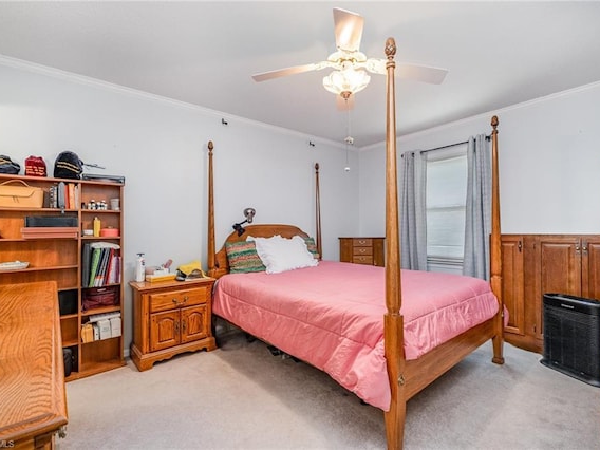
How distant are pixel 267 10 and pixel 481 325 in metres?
2.72

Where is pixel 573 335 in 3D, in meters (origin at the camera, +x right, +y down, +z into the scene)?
(2.25, 0.91, 2.40)

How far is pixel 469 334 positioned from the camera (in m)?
2.19

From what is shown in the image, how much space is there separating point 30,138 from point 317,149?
3172mm

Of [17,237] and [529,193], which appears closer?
[17,237]

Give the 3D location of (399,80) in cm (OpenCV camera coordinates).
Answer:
(91, -131, 270)

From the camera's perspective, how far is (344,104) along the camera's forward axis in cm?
230

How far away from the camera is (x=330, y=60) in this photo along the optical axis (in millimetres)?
1871

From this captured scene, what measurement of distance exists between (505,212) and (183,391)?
3.63 m

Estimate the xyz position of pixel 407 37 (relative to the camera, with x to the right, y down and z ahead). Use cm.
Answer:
(75, -130, 206)

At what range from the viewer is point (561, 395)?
2090 millimetres

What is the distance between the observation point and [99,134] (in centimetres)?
279

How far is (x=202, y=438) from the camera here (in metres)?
1.74

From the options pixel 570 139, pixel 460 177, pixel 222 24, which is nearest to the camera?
pixel 222 24

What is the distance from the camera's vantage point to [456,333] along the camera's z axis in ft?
6.46

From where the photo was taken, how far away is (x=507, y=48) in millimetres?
2166

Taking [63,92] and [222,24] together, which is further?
[63,92]

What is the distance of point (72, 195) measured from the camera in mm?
2477

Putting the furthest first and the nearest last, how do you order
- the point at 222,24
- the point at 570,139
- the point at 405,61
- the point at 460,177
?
the point at 460,177 > the point at 570,139 > the point at 405,61 > the point at 222,24

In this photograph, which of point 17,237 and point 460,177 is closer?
point 17,237

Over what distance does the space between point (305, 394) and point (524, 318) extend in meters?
2.31

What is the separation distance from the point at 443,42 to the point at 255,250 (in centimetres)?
254

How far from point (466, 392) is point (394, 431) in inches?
37.3
